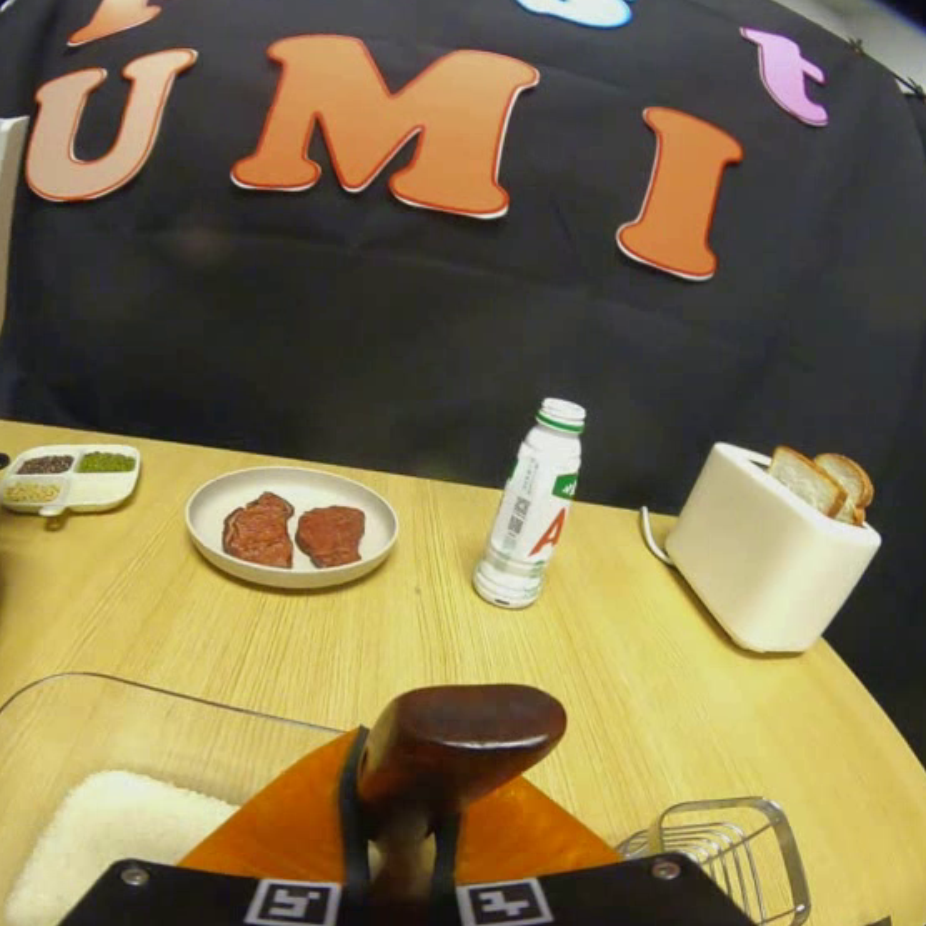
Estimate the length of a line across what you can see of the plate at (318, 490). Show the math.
True size: about 20.8 cm
Edges: (189, 527), (397, 527)
Size in pixels = 397 - 189 = 208 px
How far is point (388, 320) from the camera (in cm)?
66.5
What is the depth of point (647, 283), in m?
0.607
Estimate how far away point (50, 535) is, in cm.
45.8
